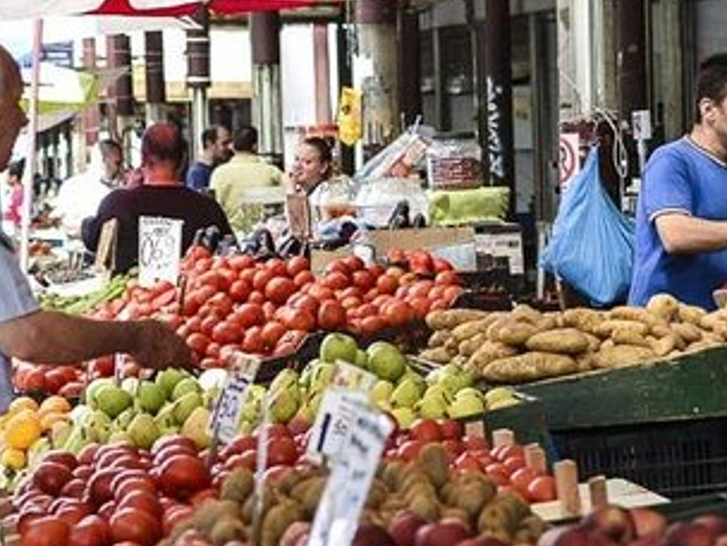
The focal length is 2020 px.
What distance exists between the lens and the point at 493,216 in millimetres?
11757

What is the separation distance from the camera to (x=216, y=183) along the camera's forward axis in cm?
1504

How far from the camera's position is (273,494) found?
154 inches

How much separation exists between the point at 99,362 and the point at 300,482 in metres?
3.79

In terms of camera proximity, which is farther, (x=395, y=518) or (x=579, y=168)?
(x=579, y=168)

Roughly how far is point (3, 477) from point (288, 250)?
380cm

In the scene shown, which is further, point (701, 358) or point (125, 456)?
point (701, 358)

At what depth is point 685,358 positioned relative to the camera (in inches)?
249

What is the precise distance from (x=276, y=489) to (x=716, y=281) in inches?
139

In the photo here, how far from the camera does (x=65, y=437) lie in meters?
6.31

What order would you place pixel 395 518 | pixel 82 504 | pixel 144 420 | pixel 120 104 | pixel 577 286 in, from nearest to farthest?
pixel 395 518, pixel 82 504, pixel 144 420, pixel 577 286, pixel 120 104

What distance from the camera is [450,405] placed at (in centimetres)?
610

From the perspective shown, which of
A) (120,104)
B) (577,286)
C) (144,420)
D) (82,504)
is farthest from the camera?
(120,104)

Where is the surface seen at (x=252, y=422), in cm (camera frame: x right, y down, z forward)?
(-31, 42, 566)

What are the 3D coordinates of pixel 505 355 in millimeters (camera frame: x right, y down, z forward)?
(465, 270, 6616)

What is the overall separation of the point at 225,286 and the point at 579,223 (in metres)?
1.55

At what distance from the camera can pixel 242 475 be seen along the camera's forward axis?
4.25m

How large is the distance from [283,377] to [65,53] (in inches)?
660

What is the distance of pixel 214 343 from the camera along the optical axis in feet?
26.1

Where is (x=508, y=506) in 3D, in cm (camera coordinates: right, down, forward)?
(27, 44, 380)

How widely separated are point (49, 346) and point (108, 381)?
8.20 ft

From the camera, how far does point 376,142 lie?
15831mm

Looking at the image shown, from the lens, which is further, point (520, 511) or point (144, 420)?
point (144, 420)
